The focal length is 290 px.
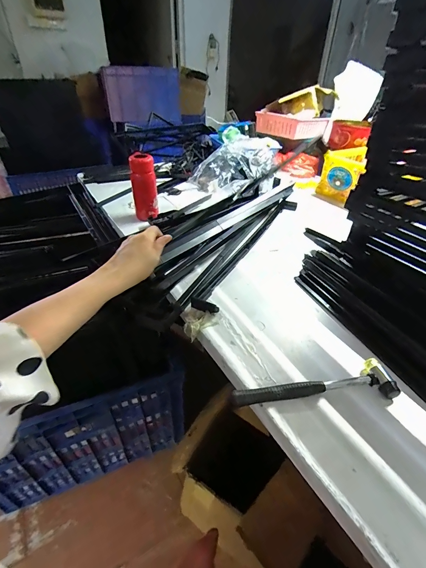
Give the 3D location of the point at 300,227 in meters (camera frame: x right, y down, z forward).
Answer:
(0.259, -0.167, 0.852)

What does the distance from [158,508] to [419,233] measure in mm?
1045

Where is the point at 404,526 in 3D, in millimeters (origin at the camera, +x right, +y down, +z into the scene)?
(199, 253, 301)

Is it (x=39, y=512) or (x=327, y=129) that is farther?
(x=327, y=129)

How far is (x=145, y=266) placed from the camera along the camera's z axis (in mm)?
476

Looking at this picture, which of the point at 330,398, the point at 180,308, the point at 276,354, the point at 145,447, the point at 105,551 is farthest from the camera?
the point at 145,447

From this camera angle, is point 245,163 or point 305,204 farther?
point 305,204

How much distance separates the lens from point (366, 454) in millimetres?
350

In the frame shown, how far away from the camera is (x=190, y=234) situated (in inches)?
28.56

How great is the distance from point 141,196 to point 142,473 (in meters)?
0.892

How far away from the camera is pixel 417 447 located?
1.183ft

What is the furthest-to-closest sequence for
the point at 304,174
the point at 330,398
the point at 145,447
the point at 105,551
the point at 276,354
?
1. the point at 304,174
2. the point at 145,447
3. the point at 105,551
4. the point at 276,354
5. the point at 330,398

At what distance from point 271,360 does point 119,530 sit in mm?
807

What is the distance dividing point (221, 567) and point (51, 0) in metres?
2.605

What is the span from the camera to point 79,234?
1.060 metres

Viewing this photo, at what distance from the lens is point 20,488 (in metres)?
0.823

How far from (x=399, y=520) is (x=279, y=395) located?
17.2 cm

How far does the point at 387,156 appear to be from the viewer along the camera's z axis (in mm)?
626

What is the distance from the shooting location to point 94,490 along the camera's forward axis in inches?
36.01

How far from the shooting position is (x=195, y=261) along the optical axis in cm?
66.4

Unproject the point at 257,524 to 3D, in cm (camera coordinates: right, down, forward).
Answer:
(9.3, 50.6, 60.8)

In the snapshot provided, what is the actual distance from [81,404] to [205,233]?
0.535 m

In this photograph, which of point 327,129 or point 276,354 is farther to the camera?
point 327,129
